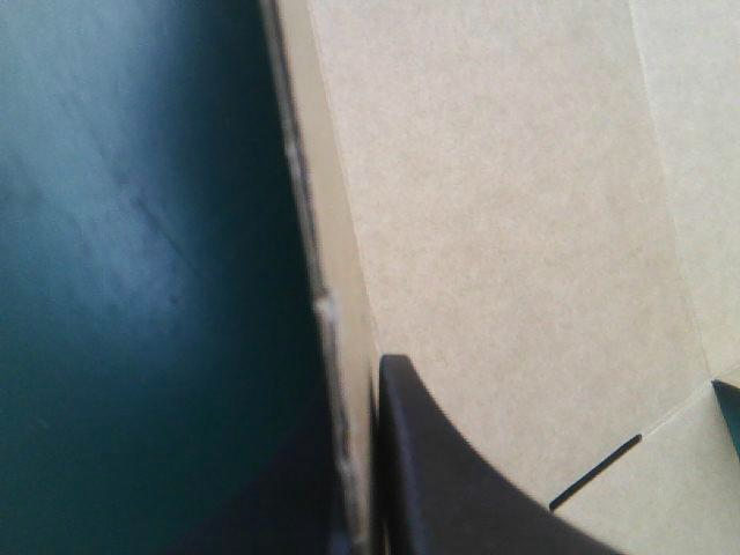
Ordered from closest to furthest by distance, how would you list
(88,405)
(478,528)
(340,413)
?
(478,528)
(340,413)
(88,405)

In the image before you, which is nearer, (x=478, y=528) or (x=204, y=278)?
(x=478, y=528)

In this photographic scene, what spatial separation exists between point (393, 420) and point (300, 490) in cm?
2.3

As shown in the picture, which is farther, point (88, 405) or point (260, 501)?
point (88, 405)

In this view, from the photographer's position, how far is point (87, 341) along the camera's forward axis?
185 millimetres

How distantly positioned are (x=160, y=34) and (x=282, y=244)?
0.09 m

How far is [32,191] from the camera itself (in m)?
0.18

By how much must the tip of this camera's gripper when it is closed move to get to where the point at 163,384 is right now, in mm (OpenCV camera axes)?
(-68, 13, 70)

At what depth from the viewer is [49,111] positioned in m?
0.18

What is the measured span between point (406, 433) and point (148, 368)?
0.428ft

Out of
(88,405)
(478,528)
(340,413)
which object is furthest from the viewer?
(88,405)

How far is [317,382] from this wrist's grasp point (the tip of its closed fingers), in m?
0.09

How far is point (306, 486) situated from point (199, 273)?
0.453ft

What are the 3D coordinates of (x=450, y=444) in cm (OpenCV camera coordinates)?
(1.2, 2.8, 8.3)

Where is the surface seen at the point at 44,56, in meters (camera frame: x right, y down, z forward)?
(-0.103, -0.062, 0.185)

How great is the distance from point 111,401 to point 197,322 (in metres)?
0.04

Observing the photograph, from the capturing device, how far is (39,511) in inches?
6.87

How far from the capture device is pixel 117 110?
0.628 feet

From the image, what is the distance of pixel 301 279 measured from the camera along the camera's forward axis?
210mm

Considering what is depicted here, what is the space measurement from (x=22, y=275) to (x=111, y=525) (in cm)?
8.3

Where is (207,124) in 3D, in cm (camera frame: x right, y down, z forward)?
(-5.6, -4.5, 20.5)

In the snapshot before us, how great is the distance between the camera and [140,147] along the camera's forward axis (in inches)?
7.67

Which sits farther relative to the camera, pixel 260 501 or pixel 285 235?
pixel 285 235

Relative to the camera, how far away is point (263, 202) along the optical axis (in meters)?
0.21

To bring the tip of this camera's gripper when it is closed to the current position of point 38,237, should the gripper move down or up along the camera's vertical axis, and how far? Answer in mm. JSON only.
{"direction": "up", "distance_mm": 35}

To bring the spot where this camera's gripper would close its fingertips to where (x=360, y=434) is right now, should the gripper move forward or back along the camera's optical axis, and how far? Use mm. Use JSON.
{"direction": "back", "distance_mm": 27}

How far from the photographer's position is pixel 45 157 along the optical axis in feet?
0.60
